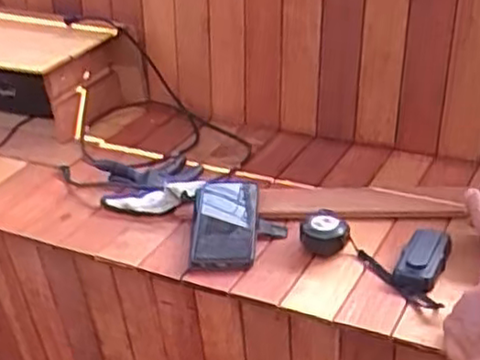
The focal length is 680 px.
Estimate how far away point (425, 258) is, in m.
0.808
